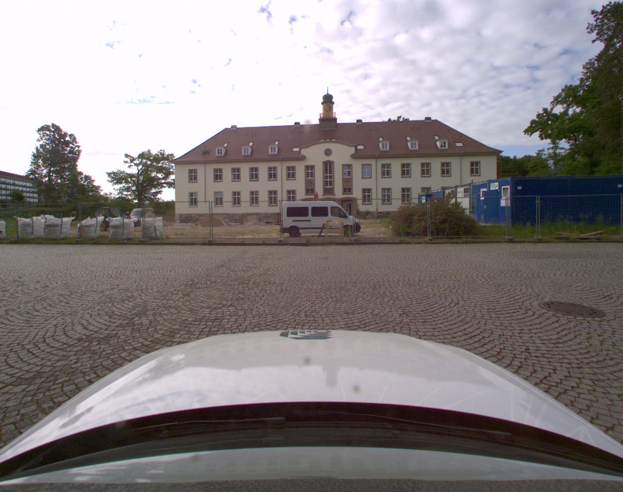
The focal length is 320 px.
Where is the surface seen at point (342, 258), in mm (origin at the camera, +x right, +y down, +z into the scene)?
(938, 362, 9934)

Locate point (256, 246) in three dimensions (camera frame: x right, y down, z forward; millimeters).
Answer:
(-2440, 5, 13836)

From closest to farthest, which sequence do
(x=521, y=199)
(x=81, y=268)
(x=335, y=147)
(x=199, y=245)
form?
(x=81, y=268) < (x=199, y=245) < (x=521, y=199) < (x=335, y=147)

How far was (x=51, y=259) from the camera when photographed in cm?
1054

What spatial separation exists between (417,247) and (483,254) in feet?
9.13

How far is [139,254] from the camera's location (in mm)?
11426

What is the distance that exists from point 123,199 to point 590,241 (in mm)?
81326

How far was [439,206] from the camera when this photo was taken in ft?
54.5

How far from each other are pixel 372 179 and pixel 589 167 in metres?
41.4

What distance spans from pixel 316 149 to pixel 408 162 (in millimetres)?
14300

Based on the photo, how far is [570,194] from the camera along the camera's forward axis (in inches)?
680

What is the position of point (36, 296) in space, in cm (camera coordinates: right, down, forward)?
(-524, 93, 596)

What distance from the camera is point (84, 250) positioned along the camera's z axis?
1295 cm

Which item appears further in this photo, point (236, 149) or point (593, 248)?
point (236, 149)

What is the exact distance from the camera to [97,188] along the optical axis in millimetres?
71680

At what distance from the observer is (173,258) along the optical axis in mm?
10245

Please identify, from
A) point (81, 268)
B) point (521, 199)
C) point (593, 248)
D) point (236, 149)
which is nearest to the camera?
point (81, 268)

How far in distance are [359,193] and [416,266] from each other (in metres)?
41.2

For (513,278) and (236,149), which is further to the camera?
(236,149)

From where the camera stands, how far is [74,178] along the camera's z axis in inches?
2569

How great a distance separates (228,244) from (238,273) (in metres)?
7.85

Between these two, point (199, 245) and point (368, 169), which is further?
point (368, 169)

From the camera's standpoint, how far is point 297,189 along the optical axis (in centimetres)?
4887
